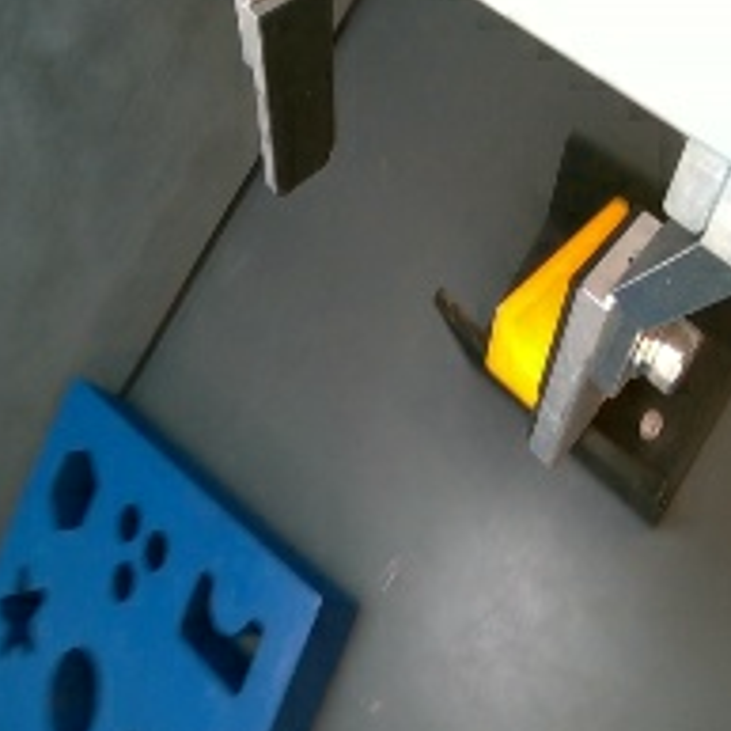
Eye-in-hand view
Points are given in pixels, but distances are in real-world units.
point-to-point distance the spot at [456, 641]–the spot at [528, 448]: 8.9 cm
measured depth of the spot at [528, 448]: 32.6 cm
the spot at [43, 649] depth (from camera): 36.7 cm
